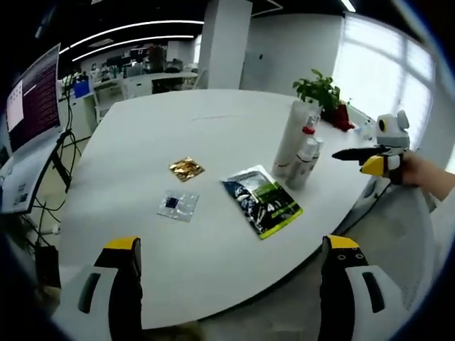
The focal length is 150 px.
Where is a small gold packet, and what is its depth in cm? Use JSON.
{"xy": [185, 168], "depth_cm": 34.6}
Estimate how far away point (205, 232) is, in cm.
23.4
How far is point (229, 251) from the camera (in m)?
0.215
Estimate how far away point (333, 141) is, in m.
0.646
